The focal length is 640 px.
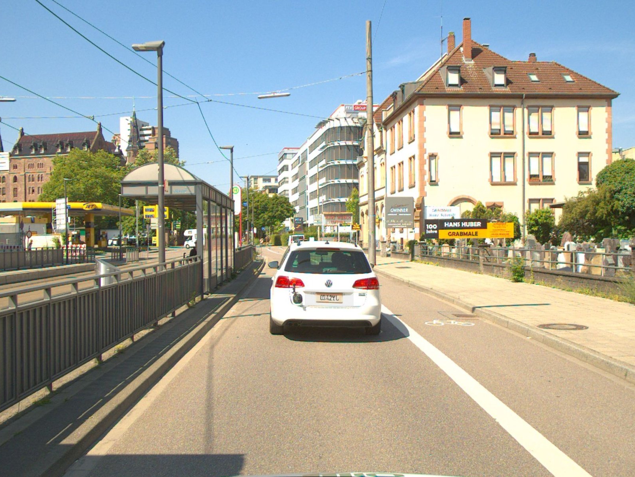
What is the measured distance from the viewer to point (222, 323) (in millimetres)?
11611

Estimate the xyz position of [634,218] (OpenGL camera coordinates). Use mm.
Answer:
(17233, 1030, -34780)

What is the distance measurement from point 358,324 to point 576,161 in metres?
45.2

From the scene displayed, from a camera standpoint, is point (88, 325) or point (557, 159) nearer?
point (88, 325)

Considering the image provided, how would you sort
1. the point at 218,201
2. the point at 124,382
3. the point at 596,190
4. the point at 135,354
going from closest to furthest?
the point at 124,382 → the point at 135,354 → the point at 218,201 → the point at 596,190

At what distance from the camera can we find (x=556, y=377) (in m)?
7.22

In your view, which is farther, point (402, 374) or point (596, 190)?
point (596, 190)

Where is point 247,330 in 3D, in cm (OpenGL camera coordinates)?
(-116, -146, -1072)

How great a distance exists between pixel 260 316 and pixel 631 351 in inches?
266

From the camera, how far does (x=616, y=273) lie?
43.8ft

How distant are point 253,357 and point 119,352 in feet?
5.46

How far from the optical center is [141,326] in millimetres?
9131

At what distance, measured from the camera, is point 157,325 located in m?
10.2

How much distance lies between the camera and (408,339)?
9.83 m

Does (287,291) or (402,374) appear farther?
(287,291)

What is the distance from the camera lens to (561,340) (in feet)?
30.1

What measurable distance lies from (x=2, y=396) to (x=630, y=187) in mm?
34032

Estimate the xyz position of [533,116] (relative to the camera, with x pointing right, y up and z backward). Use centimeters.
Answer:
(1630, 878, -4822)

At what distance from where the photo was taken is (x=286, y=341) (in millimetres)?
9494

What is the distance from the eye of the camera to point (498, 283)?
61.8 ft

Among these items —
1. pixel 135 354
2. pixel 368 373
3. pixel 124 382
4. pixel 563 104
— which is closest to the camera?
pixel 124 382

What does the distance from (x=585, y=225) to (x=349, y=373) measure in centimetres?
3262

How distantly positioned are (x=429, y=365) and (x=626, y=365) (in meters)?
2.22
